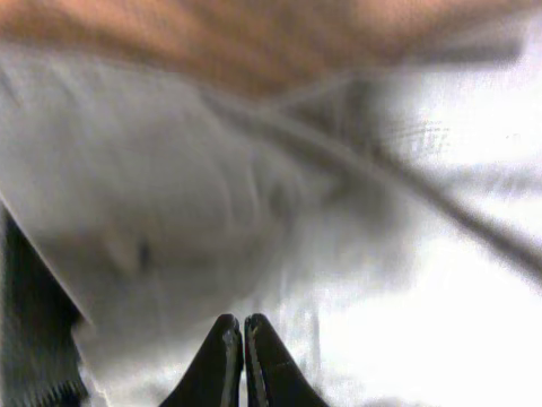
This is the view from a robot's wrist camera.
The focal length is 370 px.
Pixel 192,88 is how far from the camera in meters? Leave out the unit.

0.119

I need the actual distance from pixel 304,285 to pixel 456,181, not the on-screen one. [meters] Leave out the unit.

0.075

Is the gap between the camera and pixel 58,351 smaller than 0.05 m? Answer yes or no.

No.

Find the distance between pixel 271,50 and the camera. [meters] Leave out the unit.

0.122

